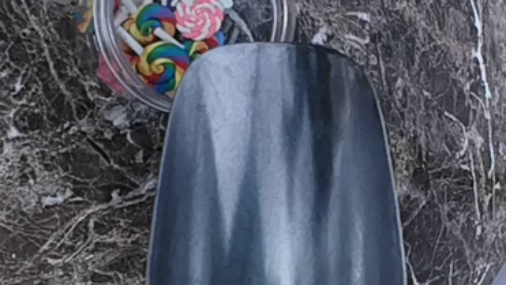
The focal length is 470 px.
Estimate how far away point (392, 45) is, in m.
0.326
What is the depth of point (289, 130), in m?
0.132
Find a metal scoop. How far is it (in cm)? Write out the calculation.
Location: (277, 281)
Opposite edges: (147, 278), (404, 278)
Apparent span = 404 − 147 = 257 px
Actual span ≈ 5.8 cm
Depth = focal length × actual span / apparent span = 470 × 5.8 / 257 = 10.6 cm
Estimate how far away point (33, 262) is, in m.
0.205
